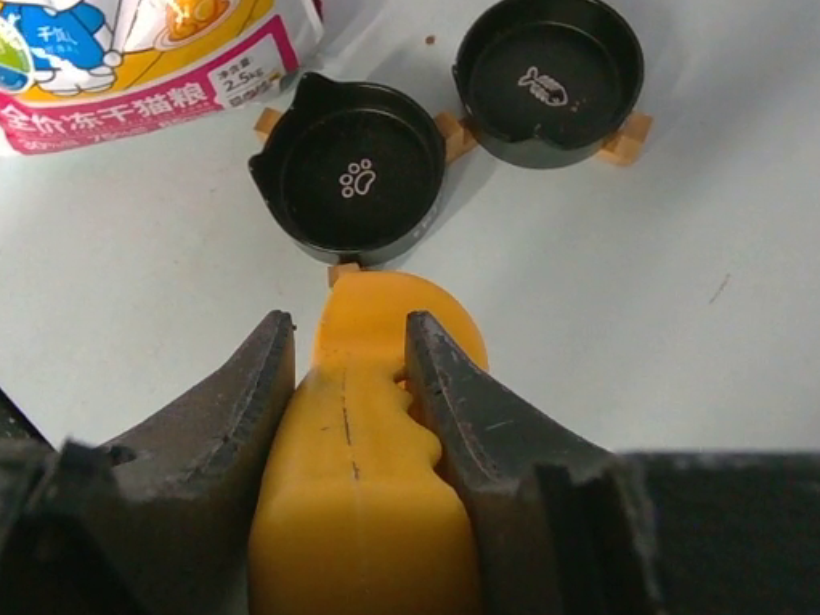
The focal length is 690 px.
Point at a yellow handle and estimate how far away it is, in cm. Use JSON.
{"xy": [363, 557], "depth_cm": 6.4}
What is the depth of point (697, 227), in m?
0.478
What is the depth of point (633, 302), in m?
0.468
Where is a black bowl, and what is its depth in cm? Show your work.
Position in the image: (552, 57)
Edge pixels: (466, 107), (639, 44)
Span in the image = √((639 − 466)² + (107 − 44)²) = 184 px
True span ≈ 12.4 cm
Distance = focal length × true span ÷ span in the image = 690 × 12.4 ÷ 184 = 46.5 cm
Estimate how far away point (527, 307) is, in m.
0.477
